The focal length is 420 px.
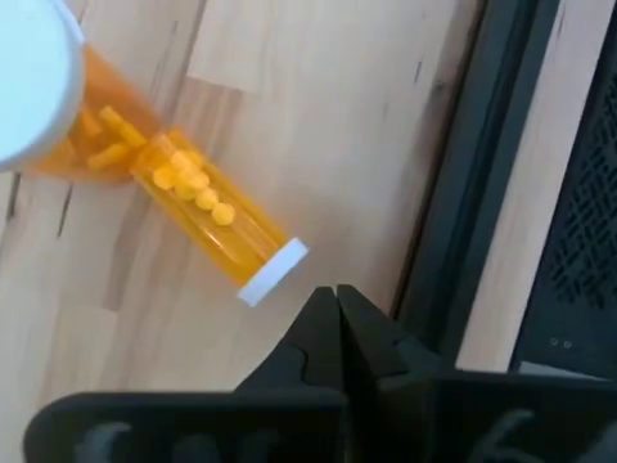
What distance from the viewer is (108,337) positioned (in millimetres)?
151

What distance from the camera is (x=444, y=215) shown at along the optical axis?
13.8 cm

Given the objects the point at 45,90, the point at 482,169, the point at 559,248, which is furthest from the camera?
the point at 559,248

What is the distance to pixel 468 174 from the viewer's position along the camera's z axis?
13.7 cm

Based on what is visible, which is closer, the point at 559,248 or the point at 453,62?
the point at 453,62

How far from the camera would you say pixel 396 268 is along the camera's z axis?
153mm

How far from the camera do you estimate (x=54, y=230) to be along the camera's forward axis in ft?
0.494

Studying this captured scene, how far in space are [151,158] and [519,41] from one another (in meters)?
0.126

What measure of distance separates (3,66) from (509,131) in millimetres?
139

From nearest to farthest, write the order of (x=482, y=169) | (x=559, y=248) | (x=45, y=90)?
(x=45, y=90), (x=482, y=169), (x=559, y=248)

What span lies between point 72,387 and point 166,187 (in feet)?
0.283

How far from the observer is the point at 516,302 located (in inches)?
5.90

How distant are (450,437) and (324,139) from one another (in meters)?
0.123

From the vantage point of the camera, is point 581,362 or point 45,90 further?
point 581,362

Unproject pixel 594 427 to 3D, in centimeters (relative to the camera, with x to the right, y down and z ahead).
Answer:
(2.4, 1.7, 3.7)

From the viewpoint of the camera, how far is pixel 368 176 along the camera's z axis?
0.153 m

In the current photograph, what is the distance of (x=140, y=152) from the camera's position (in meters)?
0.138

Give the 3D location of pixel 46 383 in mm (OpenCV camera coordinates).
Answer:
(-100, 58, 151)

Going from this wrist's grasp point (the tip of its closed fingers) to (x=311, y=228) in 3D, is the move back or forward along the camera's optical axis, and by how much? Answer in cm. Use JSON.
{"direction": "forward", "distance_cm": 4.3}

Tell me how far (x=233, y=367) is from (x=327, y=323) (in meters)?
0.082

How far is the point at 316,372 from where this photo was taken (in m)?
0.064

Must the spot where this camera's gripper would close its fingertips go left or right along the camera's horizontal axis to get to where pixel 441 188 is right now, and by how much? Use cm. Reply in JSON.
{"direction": "right", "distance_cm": 4.0}

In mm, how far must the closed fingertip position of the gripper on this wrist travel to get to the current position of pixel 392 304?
51

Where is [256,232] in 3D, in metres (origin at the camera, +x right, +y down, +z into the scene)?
(-0.018, 0.000, 0.139)

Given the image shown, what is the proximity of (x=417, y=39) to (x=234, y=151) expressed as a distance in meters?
0.077

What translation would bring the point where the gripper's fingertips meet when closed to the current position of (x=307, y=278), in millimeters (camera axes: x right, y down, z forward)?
(-4, -2, 43)

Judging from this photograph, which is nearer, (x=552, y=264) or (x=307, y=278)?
(x=307, y=278)
